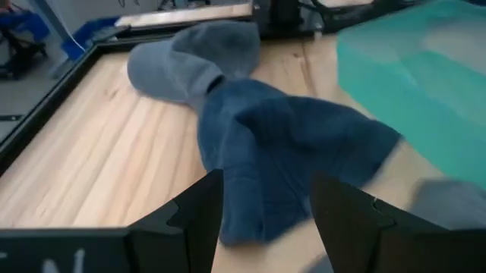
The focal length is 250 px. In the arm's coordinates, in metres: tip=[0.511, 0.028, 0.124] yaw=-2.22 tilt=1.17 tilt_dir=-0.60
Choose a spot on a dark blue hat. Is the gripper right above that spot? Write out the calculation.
Dark blue hat: pixel (288, 152)
Where the gripper would land: below the image
Offset right in the image ≈ 0.023 m
Offset up in the image ≈ 0.107 m
Image right, in the arm's axes = (cos(yaw), sin(yaw)) = (cos(-2.22), sin(-2.22)) = (-0.605, -0.797)
Image up, in the arm's axes = (-sin(yaw), cos(yaw)) = (0.797, -0.605)
Move = offset right * image right + offset up * image up = 0.023 * (-0.605, -0.797) + 0.107 * (0.797, -0.605) = (0.071, -0.083) m
Target = tip + move = (0.511, 0.028) + (0.071, -0.083) = (0.582, -0.055) m
Distance to move = sqrt(0.071^2 + (-0.083)^2) = 0.109 m
Lined up (within 0.02 m)? 0.109 >= 0.02, so no
